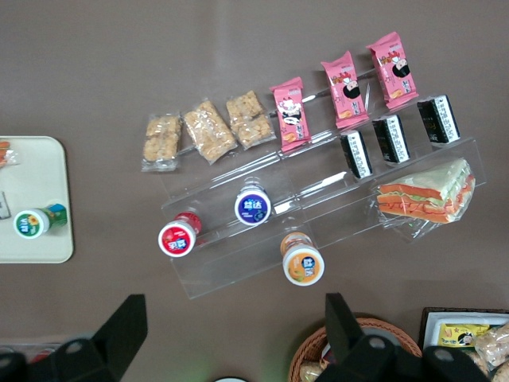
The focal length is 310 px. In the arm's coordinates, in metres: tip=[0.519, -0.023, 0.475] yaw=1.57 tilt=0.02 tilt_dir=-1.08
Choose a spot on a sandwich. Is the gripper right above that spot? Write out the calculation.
Sandwich: pixel (435, 195)
Spot straight below the gripper: (256, 198)
Error right in the image ≈ 0.229 m
Error up in the image ≈ 0.012 m
Image right, in the arm's axes = (cos(yaw), sin(yaw)) = (cos(1.57), sin(1.57)) = (0.001, 1.000)
Image up, in the arm's axes = (-sin(yaw), cos(yaw)) = (-1.000, 0.001)
Move = error right * image right + error up * image up = 0.229 * (0.001, 1.000) + 0.012 * (-1.000, 0.001) = (-0.012, 0.229) m
Goal = tip + move = (0.519, -0.023) + (-0.012, 0.229) = (0.507, 0.206) m
Distance to move = sqrt((-0.012)^2 + 0.229^2) = 0.229 m
Lined up (within 0.02 m)? 0.229 >= 0.02, so no
